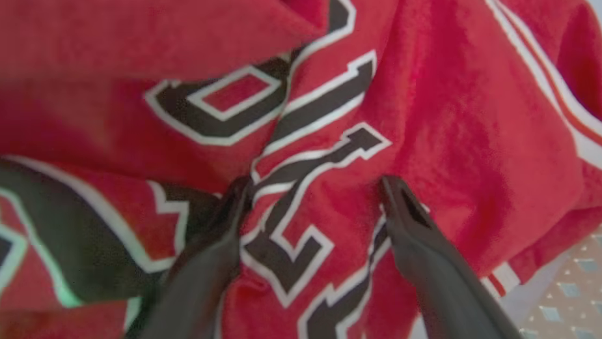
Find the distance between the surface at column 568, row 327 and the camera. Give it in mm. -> Looks like 105 millimetres.
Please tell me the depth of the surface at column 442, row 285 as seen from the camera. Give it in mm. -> Its depth is about 69 millimetres.
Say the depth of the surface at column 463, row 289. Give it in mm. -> It's 66 millimetres away.
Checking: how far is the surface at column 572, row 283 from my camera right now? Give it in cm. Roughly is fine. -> Around 11 centimetres.
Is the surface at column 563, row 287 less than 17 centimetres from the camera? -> yep
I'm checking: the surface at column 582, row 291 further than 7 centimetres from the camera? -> yep
